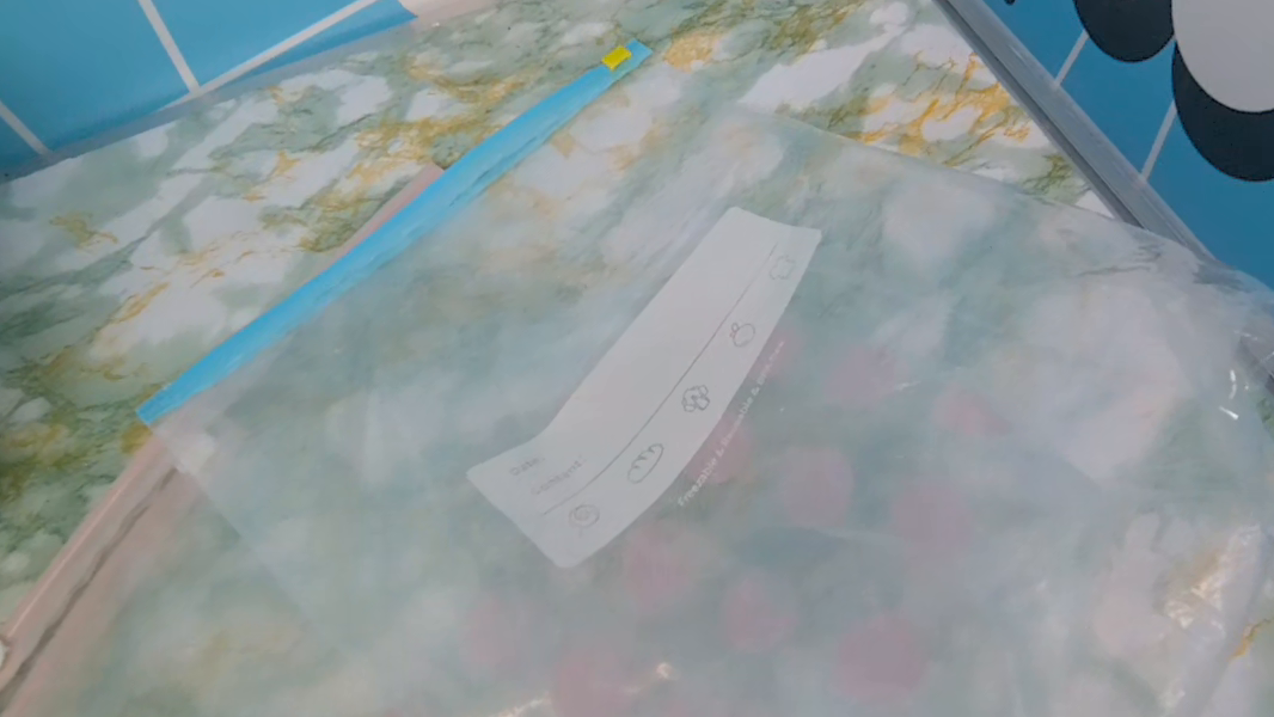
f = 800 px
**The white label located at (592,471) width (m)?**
approximately 0.055 m

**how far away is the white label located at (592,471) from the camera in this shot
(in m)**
approximately 0.303 m

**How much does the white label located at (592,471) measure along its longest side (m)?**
approximately 0.169 m

